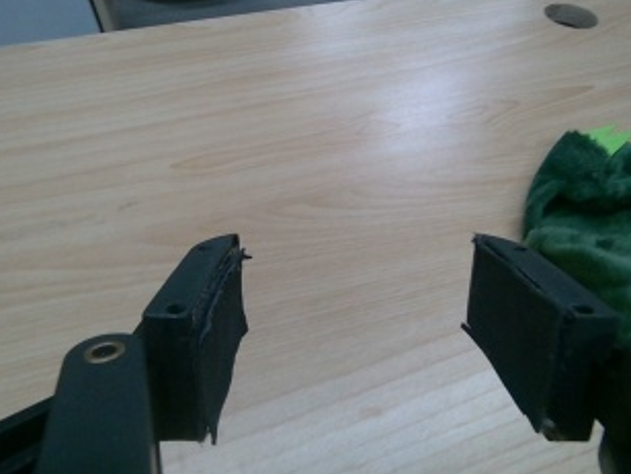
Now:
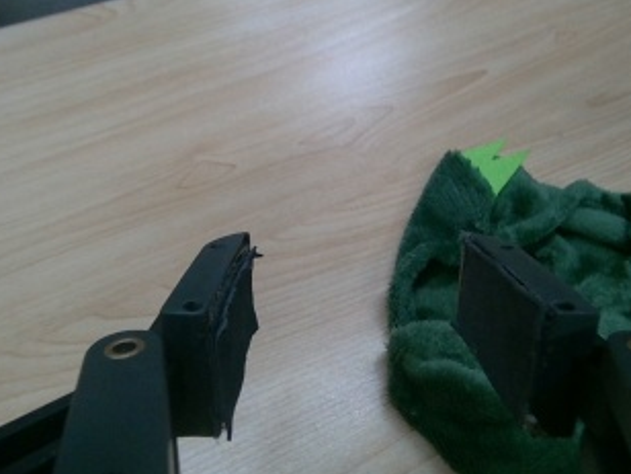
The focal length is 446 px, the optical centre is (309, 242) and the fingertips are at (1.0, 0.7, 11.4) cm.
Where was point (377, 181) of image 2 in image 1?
[509, 149]
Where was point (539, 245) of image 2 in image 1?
out of view
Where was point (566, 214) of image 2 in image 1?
out of view
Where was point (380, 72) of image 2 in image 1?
[500, 79]
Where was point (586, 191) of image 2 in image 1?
out of view
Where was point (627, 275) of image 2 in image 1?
out of view
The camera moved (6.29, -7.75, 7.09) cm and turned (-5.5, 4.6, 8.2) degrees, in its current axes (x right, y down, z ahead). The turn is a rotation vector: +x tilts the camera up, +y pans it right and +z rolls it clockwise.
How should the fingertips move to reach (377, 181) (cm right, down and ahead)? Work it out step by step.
Match in image 1: (509, 149)
Lens distortion: small
With the camera's turn undone = (509, 149) rotated by (5.5, -4.6, -8.2) degrees = (454, 82)
Disparity in y = 82 - 181 = -99 px
Pixels from centre = 82 - 242 = -160 px
Depth = (focal length * move down - pixels from centre * move ahead) / disparity = (446 * (-7.75) - (-160) * 7.09) / (-99) = (-3456.5 - (-1134.4)) / (-99) = -2322.1 / (-99) = 23.5 cm
Right of the camera = (x - centre x) * depth / focal length = (377 - 309) * 23.5 / 446 = 3.6 cm
Down from the camera = (y - centre y) * depth / focal length = (181 - 242) * 23.5 / 446 = -3.2 cm
Offset = (right, down, depth) - fingertips = (3.6, -3.2, 23.5) - (1.0, 0.7, 11.4) = (2.6, -3.9, 12.1) cm
Would closing now pinch that exact spot? no
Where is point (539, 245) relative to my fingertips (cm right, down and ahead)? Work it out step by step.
Match in image 1: out of view, so can't triangulate
Estimated depth ~ 19.8 cm
Right of the camera = (x - centre x) * depth / focal length = (539 - 309) * 19.8 / 446 = 10.2 cm
Down from the camera = (y - centre y) * depth / focal length = (245 - 242) * 19.8 / 446 = 0.1 cm
Offset = (right, down, depth) - fingertips = (10.2, 0.1, 19.8) - (1.0, 0.7, 11.4) = (9.2, -0.6, 8.4) cm
Would closing now pinch that exact spot? no
